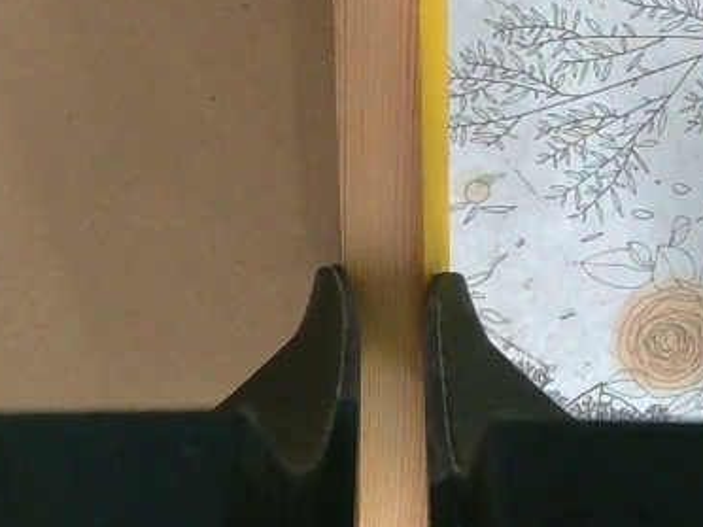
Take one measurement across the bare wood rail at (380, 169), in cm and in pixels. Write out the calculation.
True size ≈ 1.3 cm
Opposite edges: (339, 170), (418, 169)
Size in the image = √((418 − 339)² + (170 − 169)²) = 79 px
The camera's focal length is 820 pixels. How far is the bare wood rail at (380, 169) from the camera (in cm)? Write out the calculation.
Distance = focal length × true size ÷ size in the image = 820 × 1.3 ÷ 79 = 13.5 cm
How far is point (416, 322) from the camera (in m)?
0.13
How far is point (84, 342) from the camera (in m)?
0.21
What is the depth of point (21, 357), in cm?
20.8
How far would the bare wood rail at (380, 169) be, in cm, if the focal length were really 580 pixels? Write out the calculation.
Distance = focal length × true size ÷ size in the image = 580 × 1.3 ÷ 79 = 9.5 cm
